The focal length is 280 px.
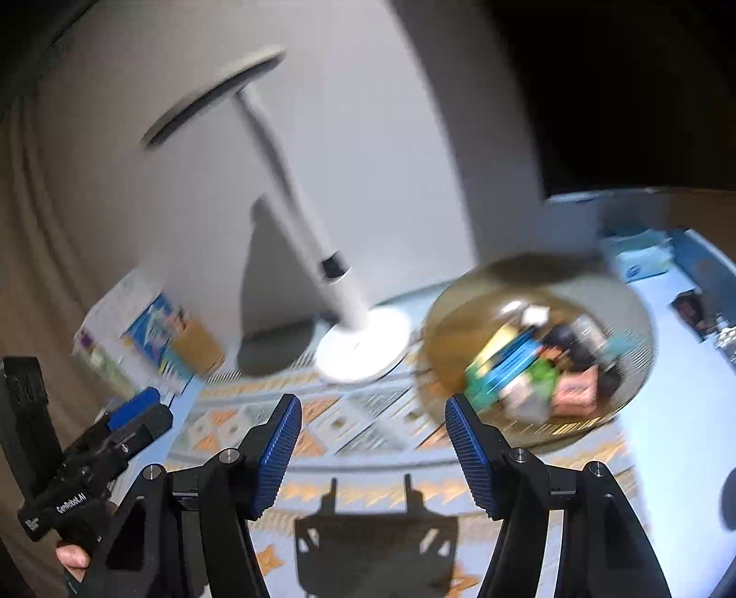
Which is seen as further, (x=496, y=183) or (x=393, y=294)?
(x=393, y=294)

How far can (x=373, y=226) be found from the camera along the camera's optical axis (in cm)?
41.9

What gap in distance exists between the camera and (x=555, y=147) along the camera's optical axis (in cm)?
21.9

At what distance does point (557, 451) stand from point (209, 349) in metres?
0.65

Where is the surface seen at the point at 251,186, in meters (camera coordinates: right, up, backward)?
(-0.193, 0.223, -0.388)

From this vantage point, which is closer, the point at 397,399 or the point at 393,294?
the point at 397,399

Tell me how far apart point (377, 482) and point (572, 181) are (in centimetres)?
40.7

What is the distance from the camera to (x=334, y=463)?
30.1 cm

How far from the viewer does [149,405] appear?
0.18 m

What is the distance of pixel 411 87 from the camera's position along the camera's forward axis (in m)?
0.28

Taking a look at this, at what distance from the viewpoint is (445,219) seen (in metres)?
0.40

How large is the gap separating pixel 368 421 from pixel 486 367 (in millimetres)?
155

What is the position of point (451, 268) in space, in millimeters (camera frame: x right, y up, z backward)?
(133, 94, -452)

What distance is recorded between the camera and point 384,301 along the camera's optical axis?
1.652 feet

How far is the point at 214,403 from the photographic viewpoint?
18.80 inches

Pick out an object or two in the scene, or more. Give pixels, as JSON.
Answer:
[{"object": "table", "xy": [667, 414]}]

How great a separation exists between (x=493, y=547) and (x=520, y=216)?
43.4 cm

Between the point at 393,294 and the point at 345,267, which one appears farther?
the point at 393,294
